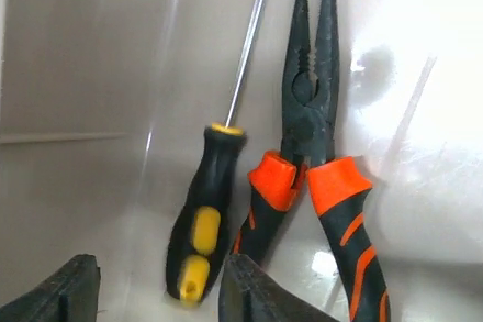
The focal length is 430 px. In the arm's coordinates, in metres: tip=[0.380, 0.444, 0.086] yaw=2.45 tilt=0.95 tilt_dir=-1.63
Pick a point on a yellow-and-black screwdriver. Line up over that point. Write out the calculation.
Yellow-and-black screwdriver: at (200, 239)
Going straight down, the gripper lands at: (234, 240)
Gap right in the image ≈ -0.015 m
Gap up in the image ≈ -0.001 m
Image right, in the arm's axes = (cos(yaw), sin(yaw)) = (cos(2.45), sin(2.45)) = (-0.770, 0.638)
Image up, in the arm's axes = (-sin(yaw), cos(yaw)) = (-0.638, -0.770)
Move = gap right × image right + gap up × image up = -0.015 × (-0.770, 0.638) + (-0.001) × (-0.638, -0.770) = (0.012, -0.009) m
Target = tip + move = (0.380, 0.444) + (0.012, -0.009) = (0.392, 0.435) m
Distance to move = √(0.012² + (-0.009)²) = 0.015 m
Lined up before moving (within 0.02 m)? 0.015 < 0.02, so yes
